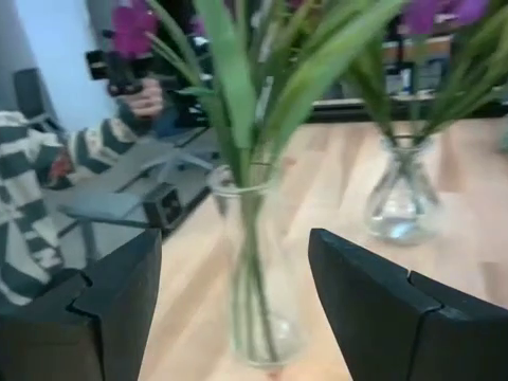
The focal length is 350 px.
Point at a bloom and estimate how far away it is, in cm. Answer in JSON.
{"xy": [414, 21], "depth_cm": 12.8}
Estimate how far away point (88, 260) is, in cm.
98.0
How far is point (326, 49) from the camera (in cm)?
18.0
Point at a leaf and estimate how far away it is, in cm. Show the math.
Position in the image: (228, 49)
Endpoints: (215, 76), (249, 66)
Size in pixels = √((249 − 215)² + (76 − 66)²) = 35 px
True size ≈ 1.9 cm
Distance = focal length × true size ÷ size in pixels = 350 × 1.9 ÷ 35 = 19.0 cm
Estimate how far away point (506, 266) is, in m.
0.289
